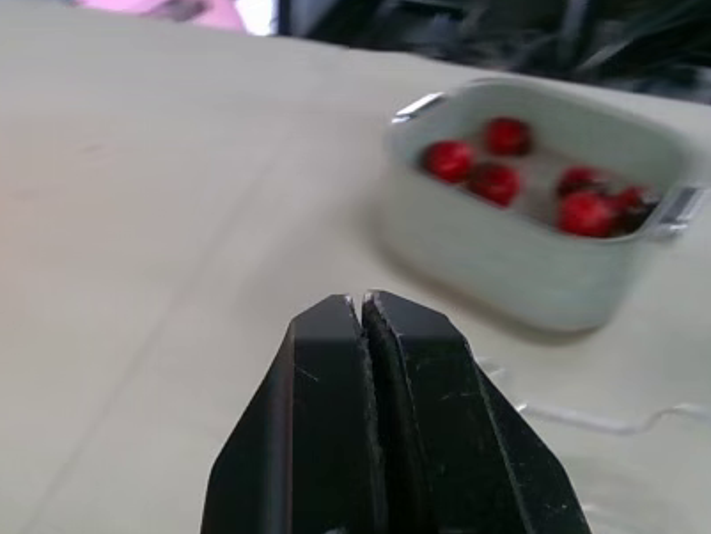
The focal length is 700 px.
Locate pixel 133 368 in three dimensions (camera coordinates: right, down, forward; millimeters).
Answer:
(-111, 50, 341)

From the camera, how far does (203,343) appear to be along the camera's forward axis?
35.9cm

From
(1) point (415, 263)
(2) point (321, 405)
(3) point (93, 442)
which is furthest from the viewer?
(1) point (415, 263)

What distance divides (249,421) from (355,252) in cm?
36.2

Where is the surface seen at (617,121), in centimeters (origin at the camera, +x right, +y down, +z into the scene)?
(16.1, -9.0, 44.4)

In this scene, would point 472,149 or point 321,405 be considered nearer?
point 321,405

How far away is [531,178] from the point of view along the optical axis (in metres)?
0.468

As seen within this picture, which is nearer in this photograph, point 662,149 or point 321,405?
point 321,405

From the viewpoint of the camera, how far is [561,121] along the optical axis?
46.4 cm

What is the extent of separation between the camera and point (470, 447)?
0.064 m

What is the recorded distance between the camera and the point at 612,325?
0.402 m

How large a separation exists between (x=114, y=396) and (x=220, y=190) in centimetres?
18.3

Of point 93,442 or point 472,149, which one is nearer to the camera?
point 93,442

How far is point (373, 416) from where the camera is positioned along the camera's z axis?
6.7cm

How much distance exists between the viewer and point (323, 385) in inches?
2.72

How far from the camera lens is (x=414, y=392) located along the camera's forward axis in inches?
2.69

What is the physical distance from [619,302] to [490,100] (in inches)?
6.28

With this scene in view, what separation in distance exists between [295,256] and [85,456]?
0.568 feet

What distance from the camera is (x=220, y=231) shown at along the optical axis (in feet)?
1.419

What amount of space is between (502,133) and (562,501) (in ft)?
1.376

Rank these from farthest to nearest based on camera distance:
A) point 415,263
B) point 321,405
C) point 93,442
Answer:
point 415,263 > point 93,442 > point 321,405

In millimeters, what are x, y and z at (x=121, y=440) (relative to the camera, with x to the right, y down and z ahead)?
(-106, 78, 307)

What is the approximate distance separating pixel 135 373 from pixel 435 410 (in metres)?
0.298
